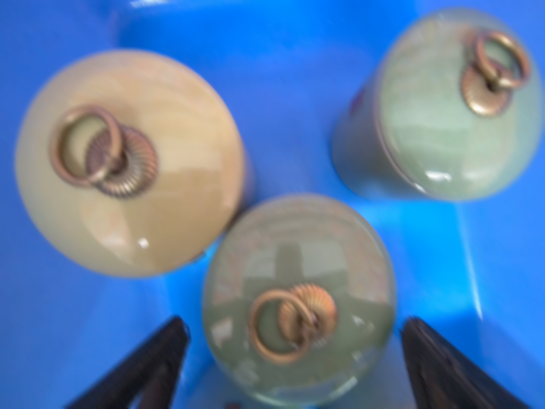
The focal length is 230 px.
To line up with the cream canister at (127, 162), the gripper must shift left.
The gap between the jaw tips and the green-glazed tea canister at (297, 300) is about 2 cm.
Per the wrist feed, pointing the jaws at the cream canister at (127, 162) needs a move up.
